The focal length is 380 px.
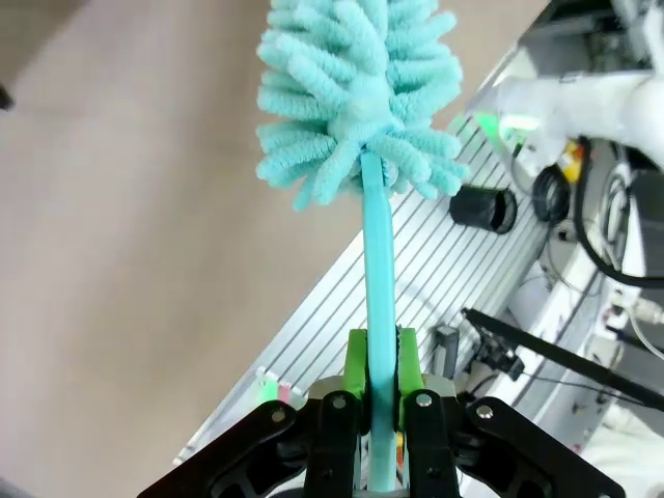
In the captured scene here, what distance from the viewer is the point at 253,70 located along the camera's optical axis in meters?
0.336

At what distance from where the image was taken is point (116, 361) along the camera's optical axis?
13.26 inches

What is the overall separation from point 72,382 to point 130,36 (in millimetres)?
354

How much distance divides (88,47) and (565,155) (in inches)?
34.35

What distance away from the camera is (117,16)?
262 mm

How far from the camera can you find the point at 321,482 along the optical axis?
0.073 meters

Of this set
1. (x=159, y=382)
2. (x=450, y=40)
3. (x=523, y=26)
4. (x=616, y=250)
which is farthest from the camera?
(x=616, y=250)

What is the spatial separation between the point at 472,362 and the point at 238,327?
602 mm

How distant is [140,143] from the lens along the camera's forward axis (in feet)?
1.006

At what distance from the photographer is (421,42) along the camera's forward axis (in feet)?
0.428

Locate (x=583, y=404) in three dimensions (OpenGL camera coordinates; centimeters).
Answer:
(63.0, -37.9, -74.9)

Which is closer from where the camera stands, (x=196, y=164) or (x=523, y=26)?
(x=196, y=164)

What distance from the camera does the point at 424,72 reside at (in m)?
0.132

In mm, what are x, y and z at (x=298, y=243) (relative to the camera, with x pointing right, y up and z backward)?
(-38, 11, -402)

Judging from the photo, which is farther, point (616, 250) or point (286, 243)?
point (616, 250)

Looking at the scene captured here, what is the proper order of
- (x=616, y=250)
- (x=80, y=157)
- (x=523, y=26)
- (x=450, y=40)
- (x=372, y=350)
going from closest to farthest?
(x=372, y=350) < (x=80, y=157) < (x=450, y=40) < (x=523, y=26) < (x=616, y=250)

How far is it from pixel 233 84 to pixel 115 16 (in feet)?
0.469

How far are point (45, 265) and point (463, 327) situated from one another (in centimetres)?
74.7

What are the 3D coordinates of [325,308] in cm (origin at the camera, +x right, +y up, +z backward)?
(-1.4, -8.8, -60.3)

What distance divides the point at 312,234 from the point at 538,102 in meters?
0.503

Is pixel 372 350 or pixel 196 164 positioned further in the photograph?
pixel 196 164

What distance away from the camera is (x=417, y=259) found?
67.0cm

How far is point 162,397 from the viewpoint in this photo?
1.205 feet
